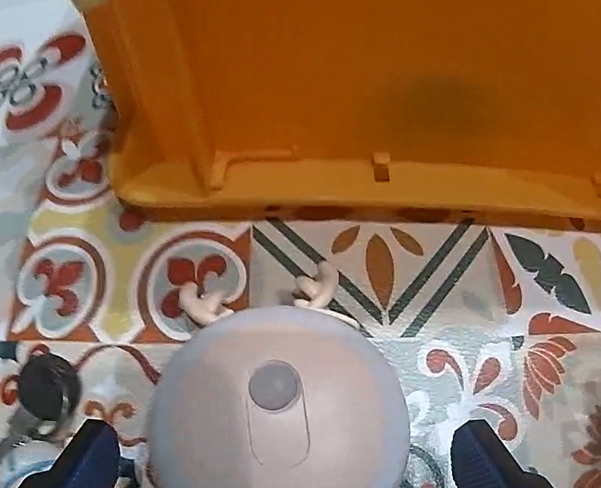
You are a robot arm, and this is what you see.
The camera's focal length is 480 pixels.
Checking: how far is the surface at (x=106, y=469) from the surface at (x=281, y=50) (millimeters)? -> Roughly 117 mm in a straight line.
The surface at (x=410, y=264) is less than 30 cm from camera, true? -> Yes.
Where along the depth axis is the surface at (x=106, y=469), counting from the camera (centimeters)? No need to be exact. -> I'd estimate 10 cm.
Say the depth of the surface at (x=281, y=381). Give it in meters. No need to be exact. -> Its depth is about 0.11 m.
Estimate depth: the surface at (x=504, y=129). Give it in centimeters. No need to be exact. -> That's 15 cm.
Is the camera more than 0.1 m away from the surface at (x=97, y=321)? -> Yes.
